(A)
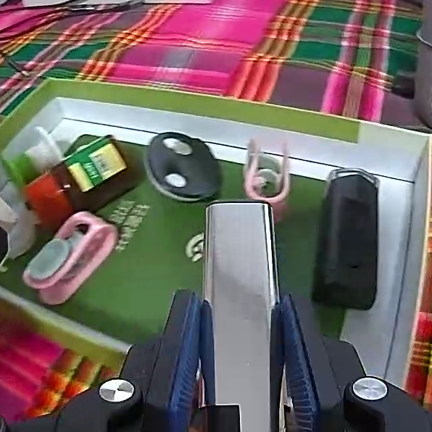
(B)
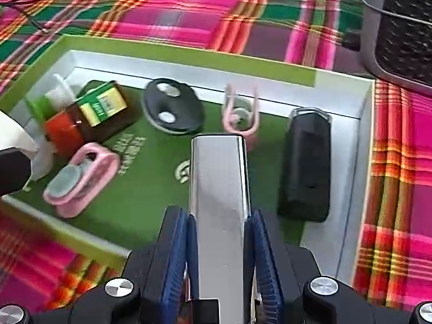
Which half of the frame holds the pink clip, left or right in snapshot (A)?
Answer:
left
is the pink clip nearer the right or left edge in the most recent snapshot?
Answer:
left
